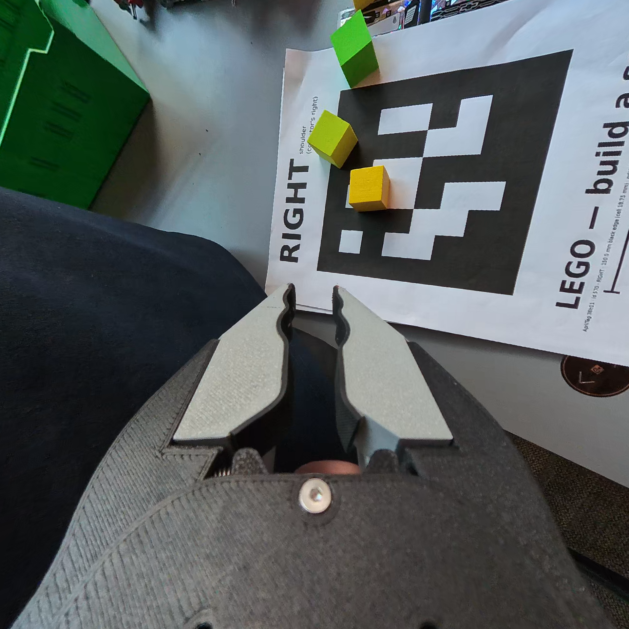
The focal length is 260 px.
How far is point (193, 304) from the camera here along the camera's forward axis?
0.178 meters

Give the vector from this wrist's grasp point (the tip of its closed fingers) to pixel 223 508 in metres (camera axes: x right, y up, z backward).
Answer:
(-0.016, -0.049, 0.105)

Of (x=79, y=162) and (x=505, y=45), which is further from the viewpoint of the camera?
(x=79, y=162)

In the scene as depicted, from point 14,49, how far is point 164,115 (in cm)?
24.9

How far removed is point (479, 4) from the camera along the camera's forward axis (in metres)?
0.180

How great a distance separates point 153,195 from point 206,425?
362mm

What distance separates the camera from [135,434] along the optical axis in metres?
0.064

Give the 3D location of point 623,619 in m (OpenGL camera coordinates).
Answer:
(0.800, -0.789, -0.683)

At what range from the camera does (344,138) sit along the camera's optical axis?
0.668ft

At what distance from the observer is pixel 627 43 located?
5.97 inches

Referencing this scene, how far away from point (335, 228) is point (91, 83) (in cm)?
30.3

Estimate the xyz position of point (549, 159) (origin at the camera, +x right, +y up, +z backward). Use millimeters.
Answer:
(151, 100, -170)

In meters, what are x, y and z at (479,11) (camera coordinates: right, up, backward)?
(0.111, 0.205, -0.178)

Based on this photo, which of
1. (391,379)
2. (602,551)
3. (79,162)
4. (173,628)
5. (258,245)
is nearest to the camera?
(173,628)

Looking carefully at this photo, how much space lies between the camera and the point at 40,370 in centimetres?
11.1

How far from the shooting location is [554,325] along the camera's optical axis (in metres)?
0.175

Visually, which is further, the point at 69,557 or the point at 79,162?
the point at 79,162

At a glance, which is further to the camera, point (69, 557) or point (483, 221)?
point (483, 221)

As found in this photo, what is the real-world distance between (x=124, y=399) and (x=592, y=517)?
1.123 meters

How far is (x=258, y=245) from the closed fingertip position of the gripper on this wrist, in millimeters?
142

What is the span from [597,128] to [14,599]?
0.344 meters

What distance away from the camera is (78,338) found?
5.01 inches

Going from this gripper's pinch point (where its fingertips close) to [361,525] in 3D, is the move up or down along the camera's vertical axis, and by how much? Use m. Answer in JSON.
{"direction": "down", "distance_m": 0.051}

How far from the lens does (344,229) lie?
9.10 inches

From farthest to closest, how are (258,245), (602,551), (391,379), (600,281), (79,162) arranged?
(602,551) → (79,162) → (258,245) → (600,281) → (391,379)

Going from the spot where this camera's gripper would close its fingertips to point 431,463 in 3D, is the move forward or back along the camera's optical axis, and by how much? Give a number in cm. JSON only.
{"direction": "back", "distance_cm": 9.4}

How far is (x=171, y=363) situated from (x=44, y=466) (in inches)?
2.36
